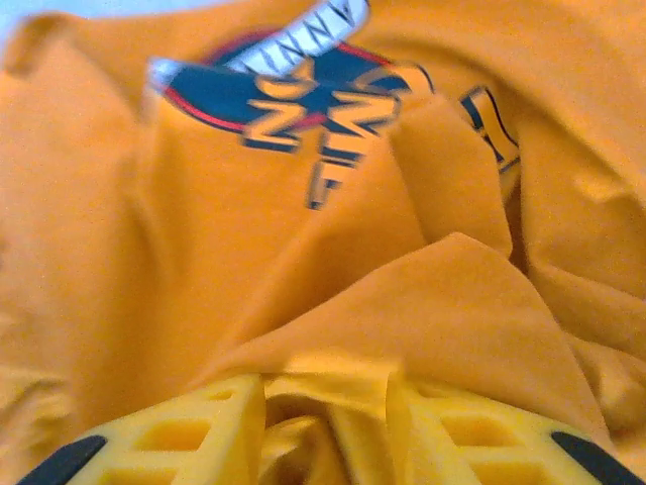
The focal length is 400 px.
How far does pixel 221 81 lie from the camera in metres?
0.158

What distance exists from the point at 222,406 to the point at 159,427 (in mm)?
11

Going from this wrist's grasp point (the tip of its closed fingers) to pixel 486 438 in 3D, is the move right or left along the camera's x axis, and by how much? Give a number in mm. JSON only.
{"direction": "right", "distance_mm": 29}

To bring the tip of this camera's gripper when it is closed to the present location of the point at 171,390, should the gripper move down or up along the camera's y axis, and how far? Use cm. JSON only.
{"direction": "down", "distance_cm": 2.2}

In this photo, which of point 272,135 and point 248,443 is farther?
point 272,135

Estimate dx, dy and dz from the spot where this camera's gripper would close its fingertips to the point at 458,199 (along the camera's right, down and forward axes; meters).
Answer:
(0.045, -0.050, 0.038)

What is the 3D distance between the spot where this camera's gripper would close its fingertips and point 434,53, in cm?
14.4

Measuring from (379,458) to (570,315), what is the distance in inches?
3.17

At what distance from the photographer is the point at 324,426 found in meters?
0.091

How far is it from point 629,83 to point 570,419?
4.92 inches

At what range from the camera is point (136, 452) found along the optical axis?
0.061m

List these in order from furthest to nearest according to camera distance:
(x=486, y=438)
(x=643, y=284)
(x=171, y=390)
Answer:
1. (x=171, y=390)
2. (x=643, y=284)
3. (x=486, y=438)

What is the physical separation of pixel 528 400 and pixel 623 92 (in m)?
0.124

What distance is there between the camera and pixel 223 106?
15.6cm

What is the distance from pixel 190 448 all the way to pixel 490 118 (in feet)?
0.464

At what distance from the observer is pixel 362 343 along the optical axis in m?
0.082

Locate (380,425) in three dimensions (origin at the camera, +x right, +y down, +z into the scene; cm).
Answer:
(1.4, 4.1, 8.8)

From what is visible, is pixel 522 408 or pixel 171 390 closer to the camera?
pixel 522 408

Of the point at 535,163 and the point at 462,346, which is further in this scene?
the point at 535,163

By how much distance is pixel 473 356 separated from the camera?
0.263ft

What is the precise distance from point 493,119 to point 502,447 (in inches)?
4.73

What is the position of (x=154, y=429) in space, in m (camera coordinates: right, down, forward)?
(-0.029, 0.033, 0.069)

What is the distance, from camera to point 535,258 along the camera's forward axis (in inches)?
5.11

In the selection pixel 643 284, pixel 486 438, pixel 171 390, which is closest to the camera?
pixel 486 438

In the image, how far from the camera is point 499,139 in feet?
0.477

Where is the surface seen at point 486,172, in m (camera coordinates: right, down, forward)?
(0.056, -0.024, 0.131)

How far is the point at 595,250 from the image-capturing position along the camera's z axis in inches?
5.08
